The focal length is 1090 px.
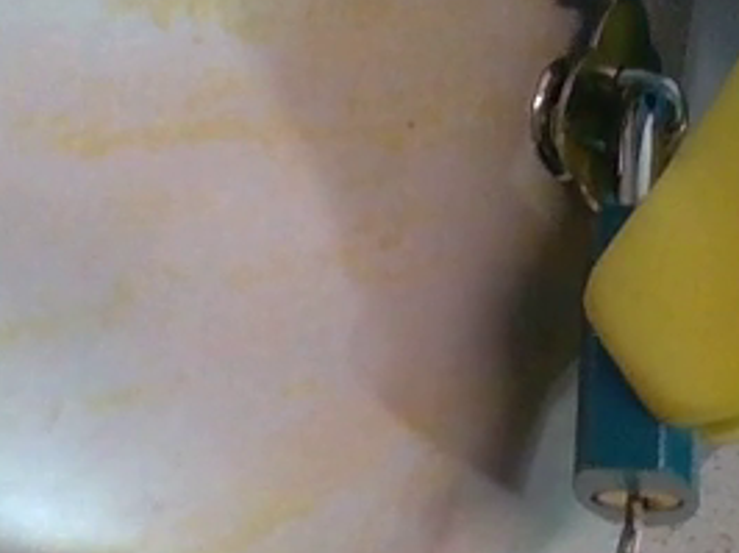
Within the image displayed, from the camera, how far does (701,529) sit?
292 mm

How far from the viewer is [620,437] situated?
9.3 centimetres

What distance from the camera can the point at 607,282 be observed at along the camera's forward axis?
0.308 feet

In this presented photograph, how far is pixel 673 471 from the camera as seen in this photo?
91 mm

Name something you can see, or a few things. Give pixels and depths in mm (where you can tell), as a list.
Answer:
- tin (87, 268)
- padlock (632, 440): 92 mm
